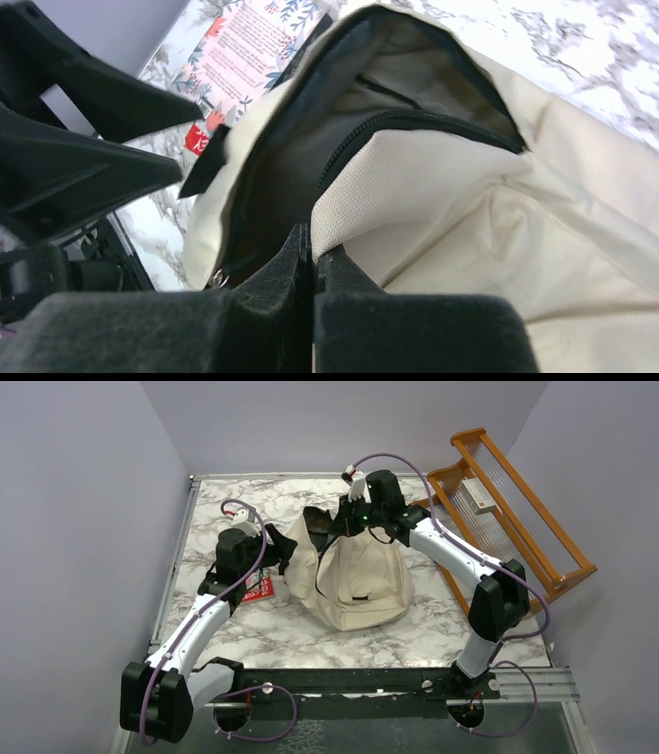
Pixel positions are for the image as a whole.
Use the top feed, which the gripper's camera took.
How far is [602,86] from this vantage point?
28.1 centimetres

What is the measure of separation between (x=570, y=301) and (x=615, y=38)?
0.733 feet

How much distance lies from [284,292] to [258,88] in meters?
0.349

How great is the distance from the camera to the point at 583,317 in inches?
9.81

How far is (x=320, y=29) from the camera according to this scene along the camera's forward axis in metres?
0.377

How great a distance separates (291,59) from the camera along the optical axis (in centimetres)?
37.4

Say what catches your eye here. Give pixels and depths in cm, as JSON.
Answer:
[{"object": "floral-covered book", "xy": [240, 55], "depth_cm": 40.1}]

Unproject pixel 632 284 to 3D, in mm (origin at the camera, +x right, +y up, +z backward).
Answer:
(215, -68, -237)

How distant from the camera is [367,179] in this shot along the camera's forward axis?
0.393 ft

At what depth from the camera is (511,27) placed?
12.50 inches

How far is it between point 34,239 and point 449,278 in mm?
277

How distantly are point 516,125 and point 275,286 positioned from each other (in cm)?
26.2

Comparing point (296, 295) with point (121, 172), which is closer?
point (296, 295)

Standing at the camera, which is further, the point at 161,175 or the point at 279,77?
the point at 279,77

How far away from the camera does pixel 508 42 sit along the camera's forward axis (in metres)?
0.317

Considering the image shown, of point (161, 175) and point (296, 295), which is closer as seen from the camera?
point (296, 295)

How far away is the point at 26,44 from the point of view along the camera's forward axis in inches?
7.96

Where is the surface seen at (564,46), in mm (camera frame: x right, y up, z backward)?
(207, 126, -297)
